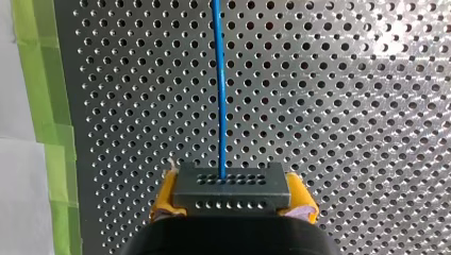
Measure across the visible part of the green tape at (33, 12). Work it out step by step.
Actual size ≈ 4.8 cm
Edges: (34, 129), (70, 123)
Size in the image = √((70 − 34)² + (129 − 123)²) = 36 px
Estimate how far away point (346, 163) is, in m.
0.378
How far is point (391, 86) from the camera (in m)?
0.347
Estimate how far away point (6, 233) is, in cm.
46.3
